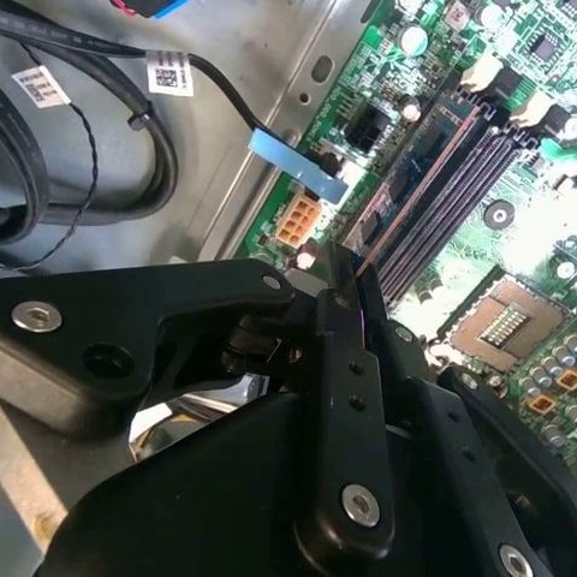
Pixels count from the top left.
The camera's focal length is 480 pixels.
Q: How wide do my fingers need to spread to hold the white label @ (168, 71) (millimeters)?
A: 13 millimeters.
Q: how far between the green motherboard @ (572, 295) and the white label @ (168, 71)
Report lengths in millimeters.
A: 179 millimeters.
